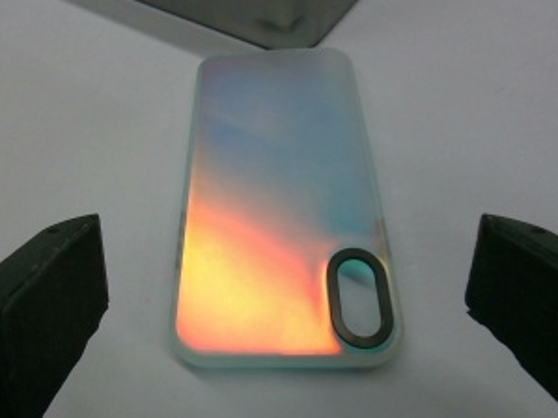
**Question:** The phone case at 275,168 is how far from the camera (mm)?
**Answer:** approx. 173 mm

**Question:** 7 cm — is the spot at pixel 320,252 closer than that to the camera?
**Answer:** no

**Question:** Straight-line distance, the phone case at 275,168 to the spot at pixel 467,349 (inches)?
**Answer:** approx. 3.8 in

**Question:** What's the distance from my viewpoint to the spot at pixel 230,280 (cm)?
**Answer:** approx. 14.5 cm

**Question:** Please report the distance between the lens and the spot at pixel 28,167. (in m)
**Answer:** approx. 0.170 m

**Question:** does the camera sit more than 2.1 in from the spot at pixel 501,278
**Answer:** yes

